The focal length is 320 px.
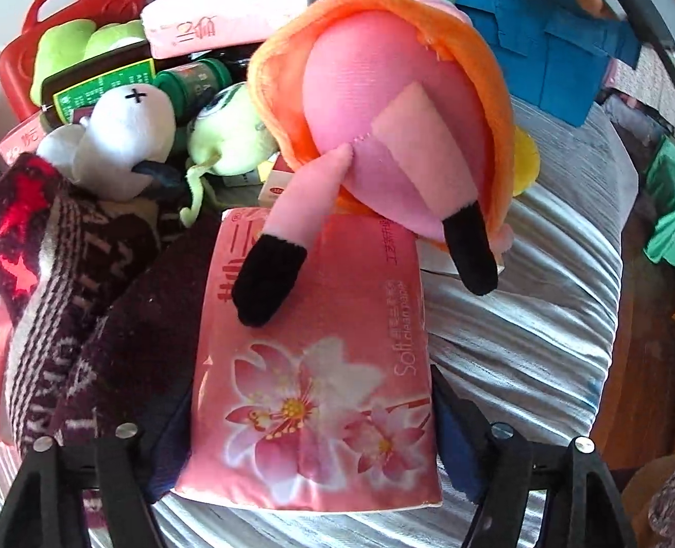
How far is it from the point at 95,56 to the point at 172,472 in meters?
0.292

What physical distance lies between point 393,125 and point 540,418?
0.499ft

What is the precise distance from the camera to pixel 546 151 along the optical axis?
0.840 feet

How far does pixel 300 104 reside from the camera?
0.336 ft

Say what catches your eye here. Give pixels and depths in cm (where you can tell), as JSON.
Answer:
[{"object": "red case", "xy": [76, 13]}, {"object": "dark knitted scarf", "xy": [71, 306], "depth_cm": 9.6}, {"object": "grey table", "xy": [518, 337], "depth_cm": 15.2}, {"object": "white plush", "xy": [127, 141], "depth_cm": 11.9}, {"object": "pink tissue pack", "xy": [317, 373], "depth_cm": 9.0}]

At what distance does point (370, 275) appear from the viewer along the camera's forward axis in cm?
10.9

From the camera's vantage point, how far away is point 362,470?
0.076 m

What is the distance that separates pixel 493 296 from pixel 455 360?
0.046 m

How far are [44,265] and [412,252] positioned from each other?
5.76 inches

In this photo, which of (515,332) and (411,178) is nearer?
(411,178)

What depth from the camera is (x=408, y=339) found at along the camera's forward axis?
0.099 m

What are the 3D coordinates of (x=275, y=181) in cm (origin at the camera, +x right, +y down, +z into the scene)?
(-3.1, -4.8, 15.7)

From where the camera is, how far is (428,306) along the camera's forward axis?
0.165 metres

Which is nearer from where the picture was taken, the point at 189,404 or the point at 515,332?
the point at 189,404

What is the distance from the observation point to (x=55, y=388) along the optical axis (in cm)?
8.9

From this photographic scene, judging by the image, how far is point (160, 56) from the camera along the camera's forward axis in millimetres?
163

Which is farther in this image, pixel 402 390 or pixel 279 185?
pixel 279 185

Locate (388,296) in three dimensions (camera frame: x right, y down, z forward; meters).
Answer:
(0.017, 0.008, 0.105)
